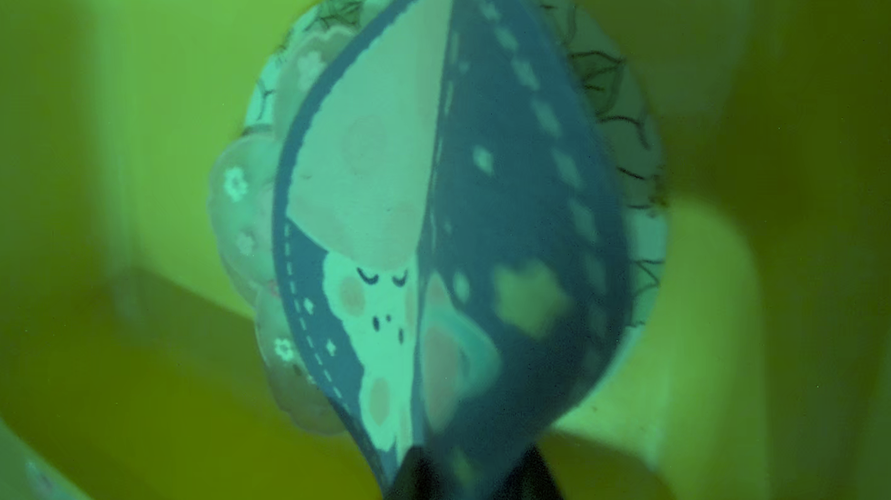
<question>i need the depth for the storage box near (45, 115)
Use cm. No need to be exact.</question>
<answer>22 cm.</answer>
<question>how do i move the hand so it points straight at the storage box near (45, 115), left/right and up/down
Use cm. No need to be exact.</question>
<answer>Left: 22 cm, up: 4 cm.</answer>
